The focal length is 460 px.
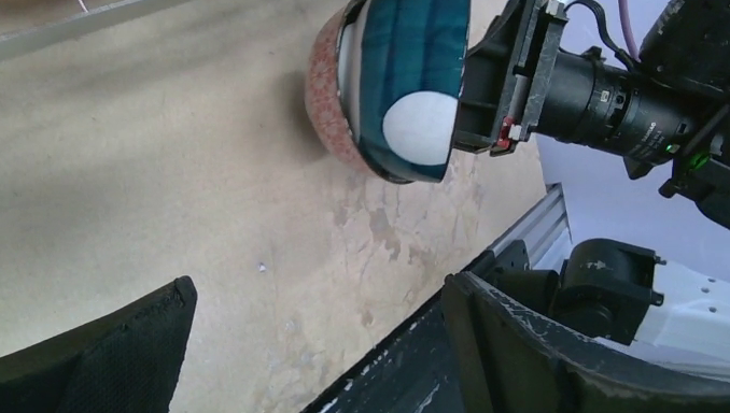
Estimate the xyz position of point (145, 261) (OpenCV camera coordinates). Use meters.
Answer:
(-0.109, 0.027, 0.225)

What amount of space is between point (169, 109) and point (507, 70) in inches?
7.96

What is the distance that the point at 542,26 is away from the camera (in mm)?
290

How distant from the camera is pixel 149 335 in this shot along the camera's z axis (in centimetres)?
11.2

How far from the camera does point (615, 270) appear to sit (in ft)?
1.340

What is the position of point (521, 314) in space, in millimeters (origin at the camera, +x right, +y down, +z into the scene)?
(36, 25, 109)

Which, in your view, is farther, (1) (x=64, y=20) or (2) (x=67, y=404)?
(1) (x=64, y=20)

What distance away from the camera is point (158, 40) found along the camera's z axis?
240 mm

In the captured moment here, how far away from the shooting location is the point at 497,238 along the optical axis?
0.549 meters

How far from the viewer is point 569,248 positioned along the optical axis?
0.713 metres

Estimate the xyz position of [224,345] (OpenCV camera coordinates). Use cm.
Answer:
(-7.8, 7.8, 25.5)

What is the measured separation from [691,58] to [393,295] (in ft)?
0.843

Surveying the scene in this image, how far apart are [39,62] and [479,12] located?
0.501m

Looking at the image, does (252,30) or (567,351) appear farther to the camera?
(252,30)

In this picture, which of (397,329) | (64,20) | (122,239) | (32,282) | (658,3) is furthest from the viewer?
(658,3)

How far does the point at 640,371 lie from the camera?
0.243ft

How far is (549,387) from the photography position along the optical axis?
0.083 m

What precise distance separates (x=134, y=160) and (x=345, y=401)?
0.693ft

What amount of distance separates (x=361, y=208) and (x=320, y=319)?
3.62 inches

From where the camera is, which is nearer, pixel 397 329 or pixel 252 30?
pixel 252 30

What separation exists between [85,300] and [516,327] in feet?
0.619

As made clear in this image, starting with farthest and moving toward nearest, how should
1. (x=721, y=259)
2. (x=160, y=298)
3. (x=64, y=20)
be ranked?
1. (x=721, y=259)
2. (x=64, y=20)
3. (x=160, y=298)

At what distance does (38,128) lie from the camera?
19.3 cm
